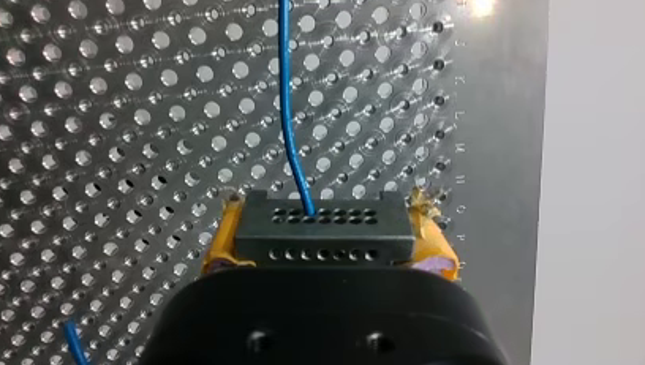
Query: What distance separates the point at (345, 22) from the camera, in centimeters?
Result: Somewhere near 26.1 cm.
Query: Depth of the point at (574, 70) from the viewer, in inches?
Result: 11.0 in, roughly.
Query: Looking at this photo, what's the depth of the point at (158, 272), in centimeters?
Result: The camera is 30.9 cm from the point at (158, 272).
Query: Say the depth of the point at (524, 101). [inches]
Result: Close to 11.0 in.
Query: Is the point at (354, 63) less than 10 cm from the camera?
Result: nope
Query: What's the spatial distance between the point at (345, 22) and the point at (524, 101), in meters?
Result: Roughly 0.114 m.
